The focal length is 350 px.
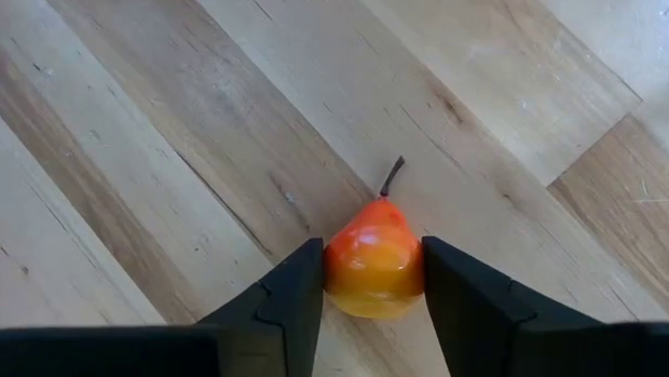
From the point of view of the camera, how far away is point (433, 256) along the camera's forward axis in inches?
3.59

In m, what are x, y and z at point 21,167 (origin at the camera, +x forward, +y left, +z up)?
(0.141, 0.124, 0.008)

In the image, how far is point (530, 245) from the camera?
4.55 inches

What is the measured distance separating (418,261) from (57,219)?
0.14m

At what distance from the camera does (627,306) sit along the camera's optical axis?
11.1 cm

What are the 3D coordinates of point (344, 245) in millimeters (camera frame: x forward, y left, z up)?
(100, -3, -16)

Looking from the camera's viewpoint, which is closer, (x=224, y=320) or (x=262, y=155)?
(x=224, y=320)

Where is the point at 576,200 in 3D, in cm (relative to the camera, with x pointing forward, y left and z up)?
(11.5, -8.2, -0.4)

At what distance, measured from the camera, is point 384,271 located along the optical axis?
95 millimetres

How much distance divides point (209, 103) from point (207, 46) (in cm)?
2.2

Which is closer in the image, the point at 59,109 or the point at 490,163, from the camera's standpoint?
the point at 490,163

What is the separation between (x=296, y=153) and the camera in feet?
0.42

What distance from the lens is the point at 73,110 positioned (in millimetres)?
139

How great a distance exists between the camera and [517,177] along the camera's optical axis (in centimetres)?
11.7

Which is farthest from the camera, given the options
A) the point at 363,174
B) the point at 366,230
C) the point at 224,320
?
the point at 363,174

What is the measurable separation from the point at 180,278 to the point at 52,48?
10.6 centimetres

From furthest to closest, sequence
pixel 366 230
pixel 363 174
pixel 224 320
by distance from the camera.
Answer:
pixel 363 174 → pixel 366 230 → pixel 224 320

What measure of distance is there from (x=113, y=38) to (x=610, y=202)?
0.19 m

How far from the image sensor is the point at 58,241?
13.7cm

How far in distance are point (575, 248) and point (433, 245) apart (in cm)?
5.7

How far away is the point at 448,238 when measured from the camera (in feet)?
0.39

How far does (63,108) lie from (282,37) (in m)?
0.09

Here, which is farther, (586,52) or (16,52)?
(16,52)
